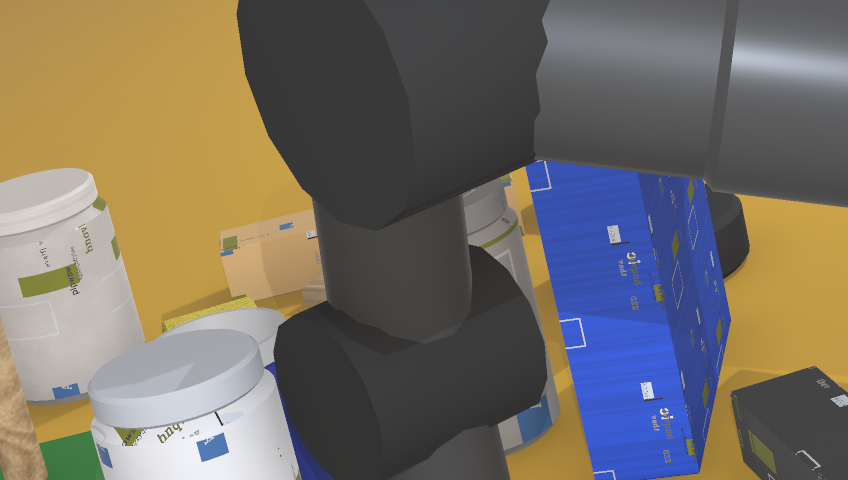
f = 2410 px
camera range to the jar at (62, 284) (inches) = 56.2
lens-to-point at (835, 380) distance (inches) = 48.5
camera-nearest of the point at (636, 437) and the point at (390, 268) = point at (390, 268)
